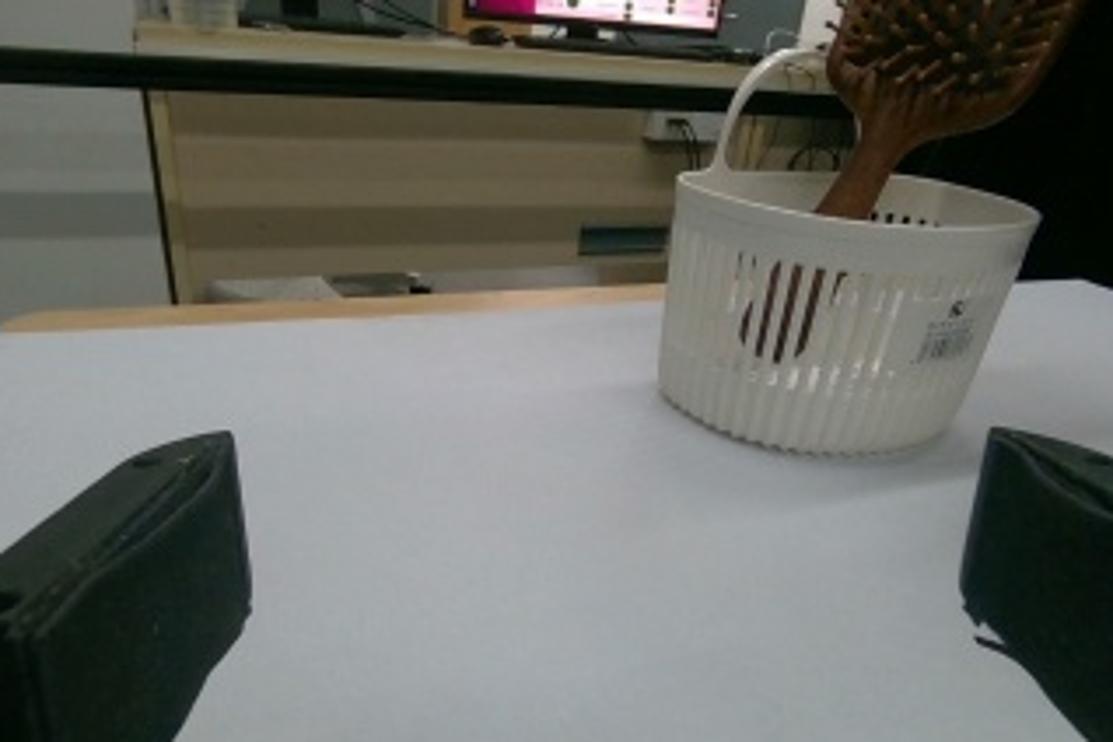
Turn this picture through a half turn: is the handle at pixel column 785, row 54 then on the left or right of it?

left

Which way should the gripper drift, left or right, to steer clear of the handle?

left

